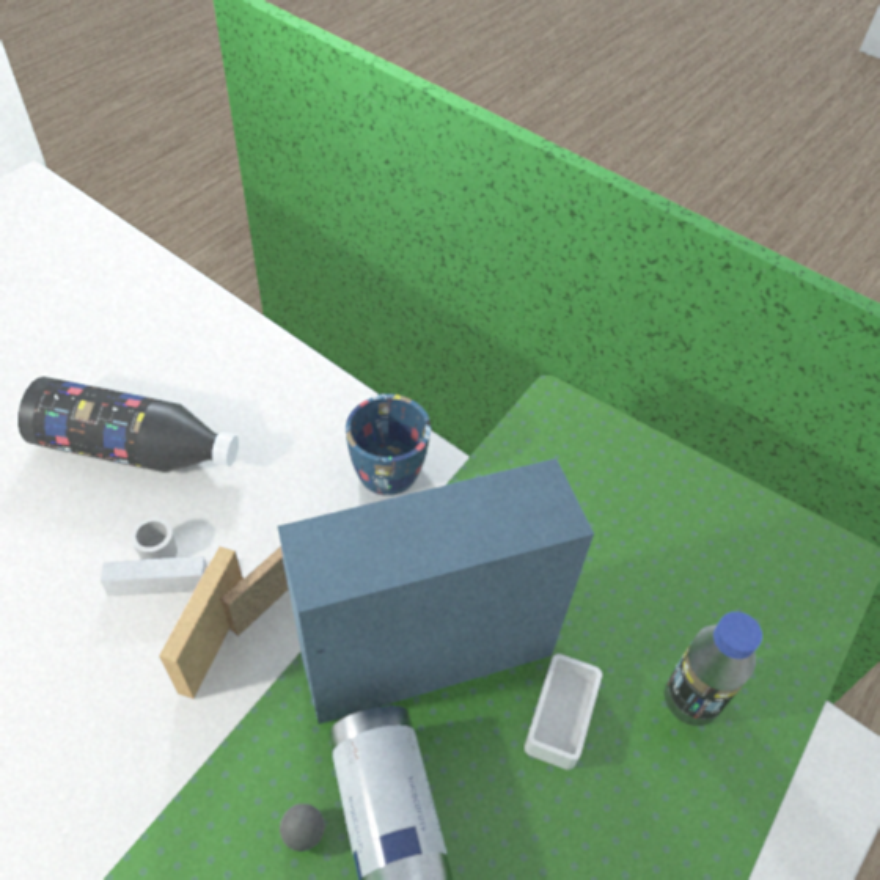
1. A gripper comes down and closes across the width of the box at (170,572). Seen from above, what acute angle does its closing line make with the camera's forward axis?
5°
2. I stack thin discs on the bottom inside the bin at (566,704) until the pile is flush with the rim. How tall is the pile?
0.8 in
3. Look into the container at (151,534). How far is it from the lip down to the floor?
1.0 in
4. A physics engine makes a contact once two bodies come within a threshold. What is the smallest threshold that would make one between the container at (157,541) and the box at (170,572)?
0.2 in
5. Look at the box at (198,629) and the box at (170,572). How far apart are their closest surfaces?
0.7 in
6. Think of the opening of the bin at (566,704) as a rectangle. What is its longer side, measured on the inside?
2.8 in
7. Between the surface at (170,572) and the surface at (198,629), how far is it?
3.4 in
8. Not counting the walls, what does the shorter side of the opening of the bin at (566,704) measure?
1.3 in
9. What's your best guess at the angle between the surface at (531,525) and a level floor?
0°
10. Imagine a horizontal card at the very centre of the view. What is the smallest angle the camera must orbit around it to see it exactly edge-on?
52°
